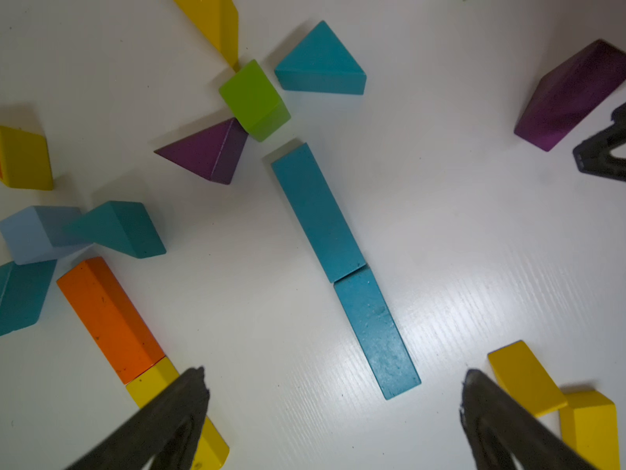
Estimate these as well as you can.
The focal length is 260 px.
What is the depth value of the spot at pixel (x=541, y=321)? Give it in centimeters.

18.4 centimeters

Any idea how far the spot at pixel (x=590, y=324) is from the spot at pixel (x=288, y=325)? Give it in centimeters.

22.9 centimeters

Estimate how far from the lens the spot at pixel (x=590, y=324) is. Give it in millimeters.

180 millimeters

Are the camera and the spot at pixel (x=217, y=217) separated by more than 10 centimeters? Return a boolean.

True

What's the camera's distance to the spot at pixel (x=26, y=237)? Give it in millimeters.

192 millimeters

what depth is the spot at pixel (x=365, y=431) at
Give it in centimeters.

20.7 centimeters

